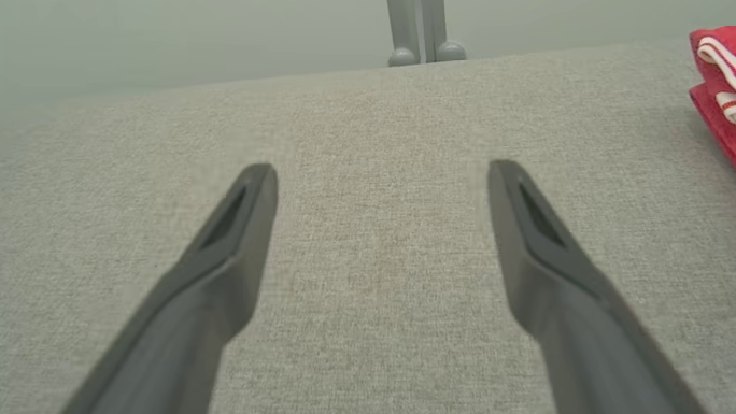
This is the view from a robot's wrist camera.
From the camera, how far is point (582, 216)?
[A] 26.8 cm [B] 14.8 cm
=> [A] 26.8 cm
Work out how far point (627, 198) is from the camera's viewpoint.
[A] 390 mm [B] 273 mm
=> [B] 273 mm
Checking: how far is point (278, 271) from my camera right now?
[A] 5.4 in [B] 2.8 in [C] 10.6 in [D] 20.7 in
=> [C] 10.6 in
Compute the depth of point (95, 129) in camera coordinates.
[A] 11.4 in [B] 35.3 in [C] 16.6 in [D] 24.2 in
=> [C] 16.6 in
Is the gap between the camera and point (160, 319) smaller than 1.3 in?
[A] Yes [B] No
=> [B] No
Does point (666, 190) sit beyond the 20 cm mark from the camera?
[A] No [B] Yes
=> [B] Yes
